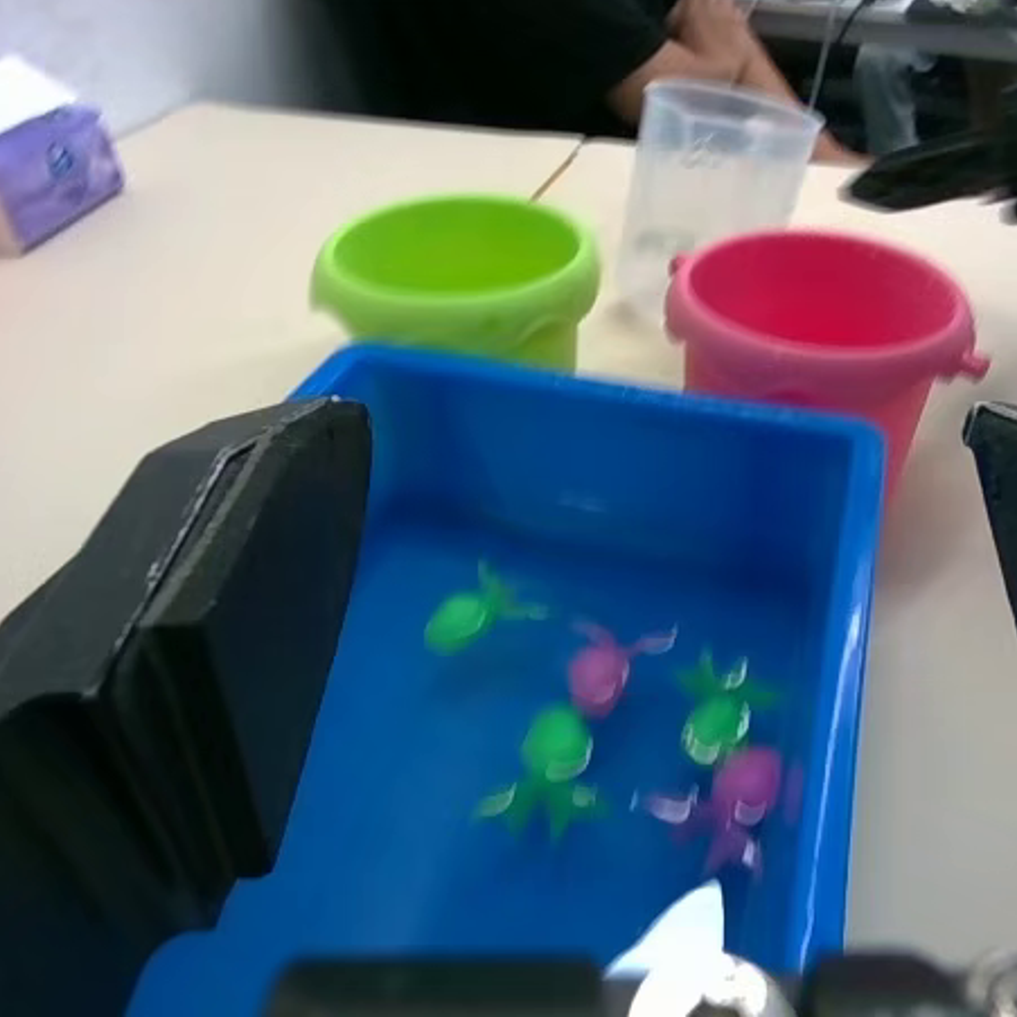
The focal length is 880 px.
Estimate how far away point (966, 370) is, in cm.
31.0
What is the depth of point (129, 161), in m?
0.700
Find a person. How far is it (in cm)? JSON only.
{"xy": [555, 23], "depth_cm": 87.7}
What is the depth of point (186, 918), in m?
0.066
